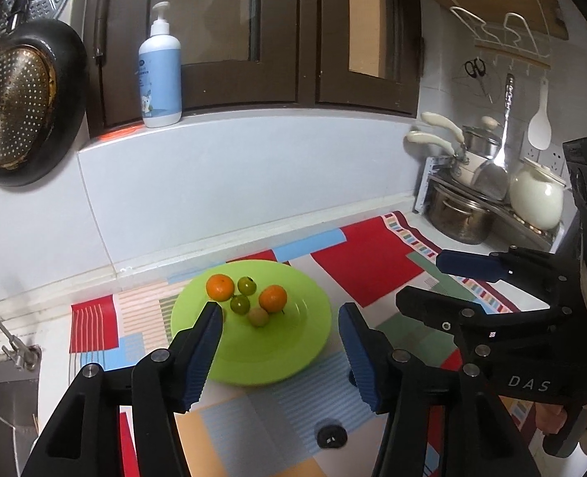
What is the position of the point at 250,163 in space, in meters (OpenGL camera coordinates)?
(-0.064, 0.115, -0.367)

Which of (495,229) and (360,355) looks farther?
(495,229)

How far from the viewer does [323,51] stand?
14.96 inches

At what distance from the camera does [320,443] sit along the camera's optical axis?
0.181 meters

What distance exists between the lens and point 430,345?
297 mm

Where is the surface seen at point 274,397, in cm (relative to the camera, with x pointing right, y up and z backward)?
(-1.9, -17.6, -24.0)

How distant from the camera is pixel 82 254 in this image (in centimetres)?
28.2

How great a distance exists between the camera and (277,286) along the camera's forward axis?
0.335m

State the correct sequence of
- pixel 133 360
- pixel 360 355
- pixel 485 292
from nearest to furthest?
pixel 360 355 → pixel 133 360 → pixel 485 292

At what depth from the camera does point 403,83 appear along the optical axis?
20.27 inches

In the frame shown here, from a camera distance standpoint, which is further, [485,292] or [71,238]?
[485,292]

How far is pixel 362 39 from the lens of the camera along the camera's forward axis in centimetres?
41.1

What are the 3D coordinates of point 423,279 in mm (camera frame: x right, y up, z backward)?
(240, -74, -414)

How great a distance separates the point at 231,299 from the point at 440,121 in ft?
1.788

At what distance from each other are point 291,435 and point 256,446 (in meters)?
0.039

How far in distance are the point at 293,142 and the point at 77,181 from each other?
33.0cm

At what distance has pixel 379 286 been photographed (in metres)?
0.399

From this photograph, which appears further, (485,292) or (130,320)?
(485,292)

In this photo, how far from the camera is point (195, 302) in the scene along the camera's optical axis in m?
0.333

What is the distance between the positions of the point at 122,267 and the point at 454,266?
42.7 cm

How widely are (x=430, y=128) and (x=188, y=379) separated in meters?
0.691

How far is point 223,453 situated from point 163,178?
345 millimetres

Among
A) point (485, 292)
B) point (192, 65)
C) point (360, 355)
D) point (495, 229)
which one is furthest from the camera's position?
point (495, 229)
